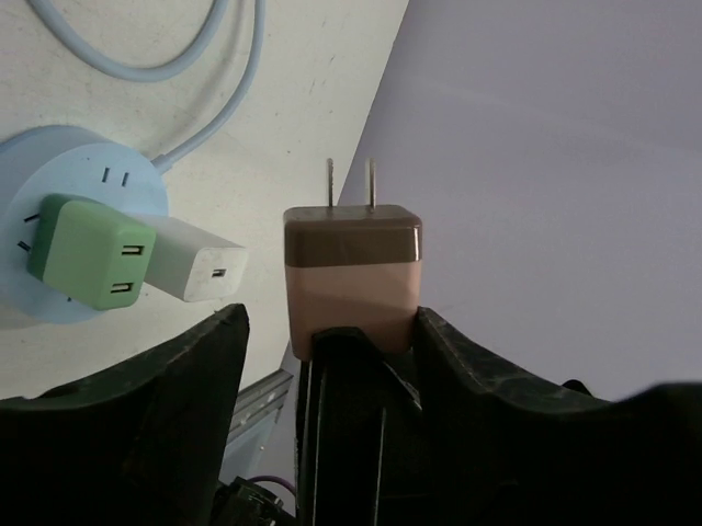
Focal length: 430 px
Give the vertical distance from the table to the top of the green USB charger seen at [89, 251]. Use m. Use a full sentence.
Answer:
Measured up from the table, the highest point of the green USB charger seen at [89, 251] is at 0.074 m.
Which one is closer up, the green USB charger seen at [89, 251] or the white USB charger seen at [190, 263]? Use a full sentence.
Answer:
Measured from the camera, the closer of the green USB charger seen at [89, 251] and the white USB charger seen at [190, 263] is the green USB charger.
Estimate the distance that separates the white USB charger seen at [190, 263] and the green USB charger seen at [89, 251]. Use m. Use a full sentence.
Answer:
As the crow flies, the white USB charger seen at [190, 263] to the green USB charger seen at [89, 251] is 0.047 m.
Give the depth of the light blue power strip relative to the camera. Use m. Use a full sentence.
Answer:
The camera is separated from the light blue power strip by 0.186 m.
